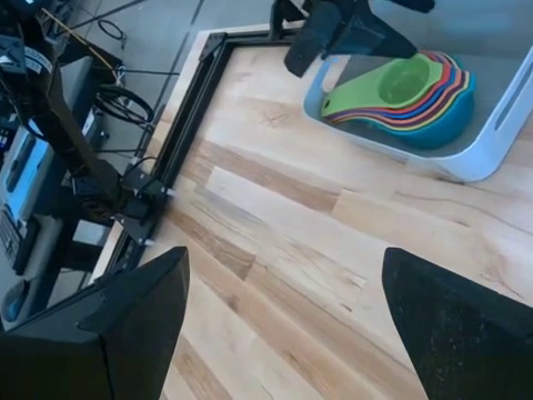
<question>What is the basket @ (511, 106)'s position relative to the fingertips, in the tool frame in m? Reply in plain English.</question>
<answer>0.19 metres to the right, 0.03 metres up and 0.19 metres forward from the fingertips.</answer>
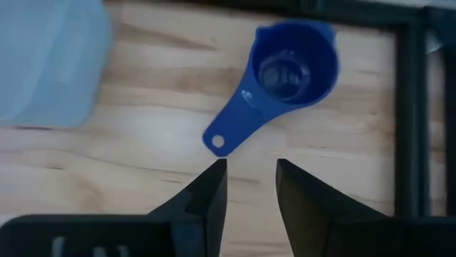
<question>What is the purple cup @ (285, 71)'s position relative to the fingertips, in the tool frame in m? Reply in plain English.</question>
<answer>0.04 metres to the right, 0.03 metres up and 0.13 metres forward from the fingertips.</answer>
